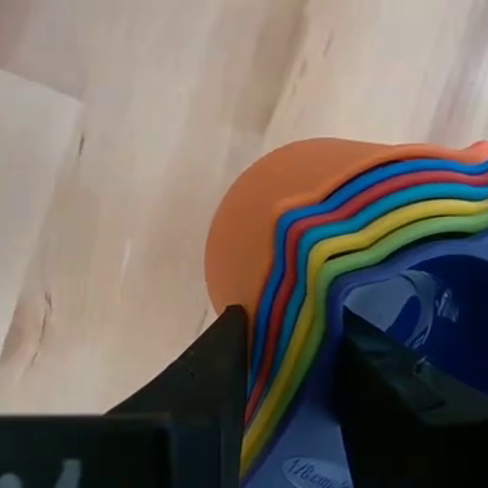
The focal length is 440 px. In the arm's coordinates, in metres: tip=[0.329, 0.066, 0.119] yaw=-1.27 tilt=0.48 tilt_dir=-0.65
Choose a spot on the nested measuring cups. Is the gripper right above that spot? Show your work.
Nested measuring cups: at (387, 258)
Spot straight below the gripper: (166, 261)
Offset right in the picture ≈ 0.010 m
Offset up in the picture ≈ 0.018 m
Picture right, in the arm's axes = (cos(yaw), sin(yaw)) = (cos(-1.27), sin(-1.27)) = (0.296, -0.955)
Picture up, in the arm's axes = (-sin(yaw), cos(yaw)) = (0.955, 0.296)
Move = offset right · picture right + offset up · picture up = 0.010 · (0.296, -0.955) + 0.018 · (0.955, 0.296) = (0.020, -0.004) m
New position = tip + move = (0.329, 0.066) + (0.020, -0.004) = (0.349, 0.062) m
Distance to move = √(0.020² + (-0.004)²) = 0.02040 m
Lined up (within 0.02 m)? 0.02040 ≥ 0.02, so no
